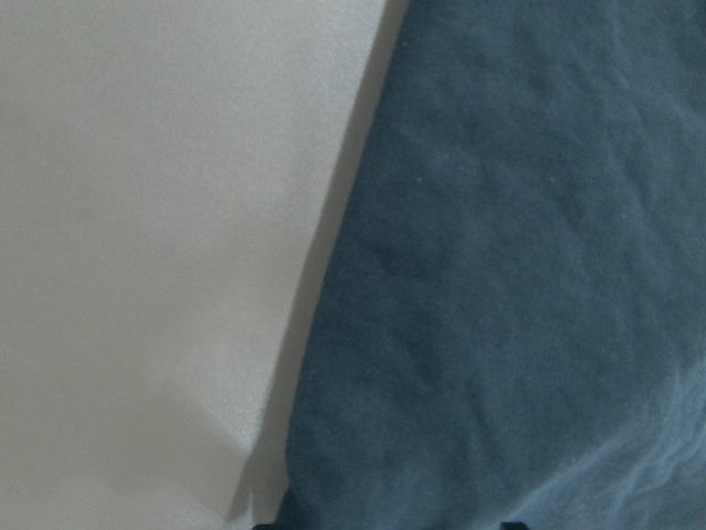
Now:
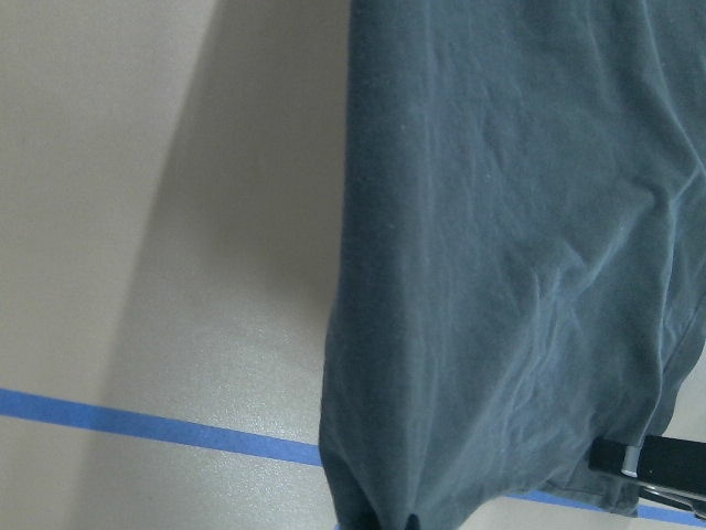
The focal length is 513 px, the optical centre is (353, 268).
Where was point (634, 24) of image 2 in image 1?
out of view
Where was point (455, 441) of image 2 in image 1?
out of view
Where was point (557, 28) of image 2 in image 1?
out of view
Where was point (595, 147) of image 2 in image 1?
out of view
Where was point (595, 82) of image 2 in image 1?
out of view
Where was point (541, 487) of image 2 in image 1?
out of view
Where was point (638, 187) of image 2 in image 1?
out of view
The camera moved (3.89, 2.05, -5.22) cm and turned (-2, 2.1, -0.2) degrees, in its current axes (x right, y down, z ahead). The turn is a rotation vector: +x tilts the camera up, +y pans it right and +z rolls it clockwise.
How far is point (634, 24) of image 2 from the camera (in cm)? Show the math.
Match in image 1: out of view, so can't triangulate
Depth ~ 28.5 cm
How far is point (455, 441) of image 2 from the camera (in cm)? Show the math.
Match in image 1: out of view, so can't triangulate
Depth ~ 20.1 cm
